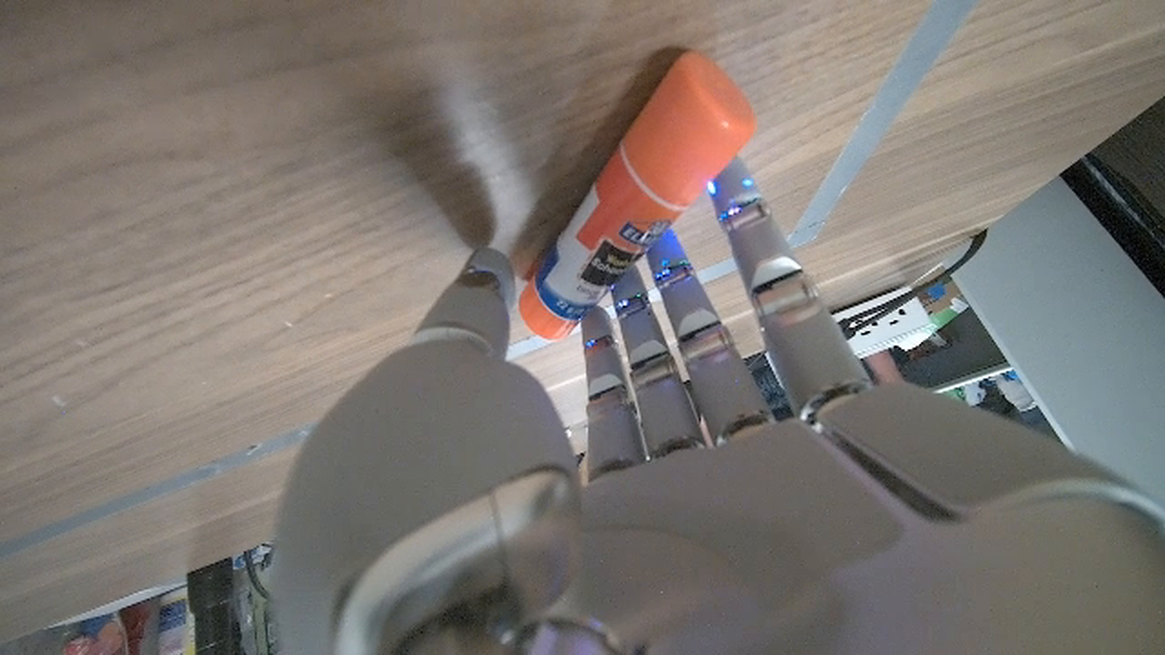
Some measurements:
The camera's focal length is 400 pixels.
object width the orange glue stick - 25 millimeters
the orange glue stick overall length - 102 millimeters
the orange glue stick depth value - 115 millimeters
